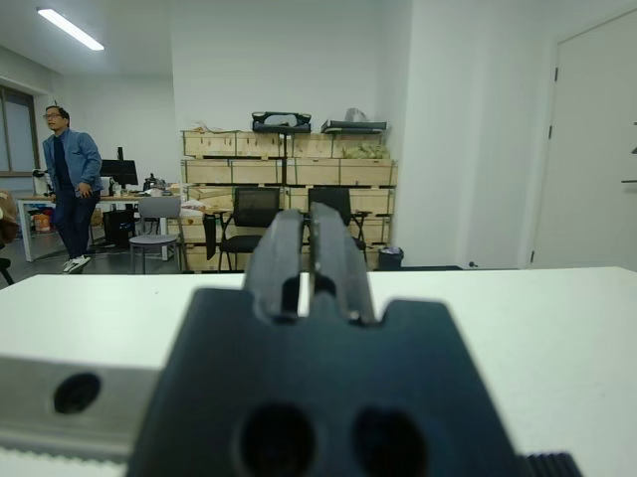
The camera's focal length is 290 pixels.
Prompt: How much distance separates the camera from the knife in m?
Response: Not in view

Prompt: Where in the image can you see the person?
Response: 72,199

